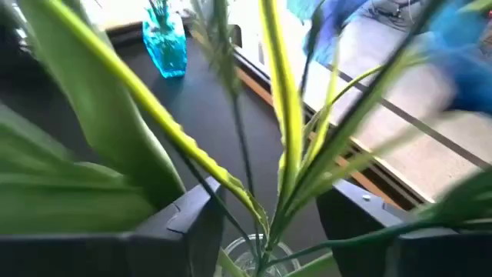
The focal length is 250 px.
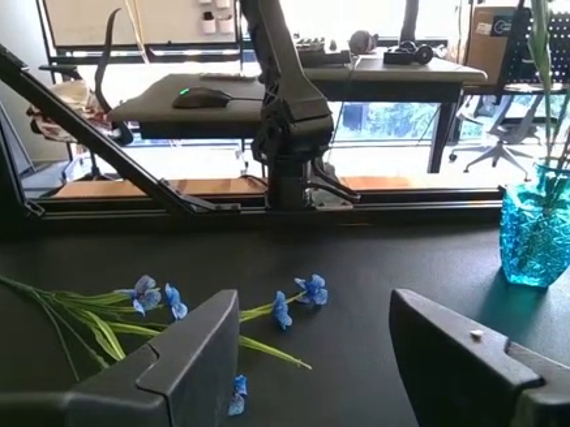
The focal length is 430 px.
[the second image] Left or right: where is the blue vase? right
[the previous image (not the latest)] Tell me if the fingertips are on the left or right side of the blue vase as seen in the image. right
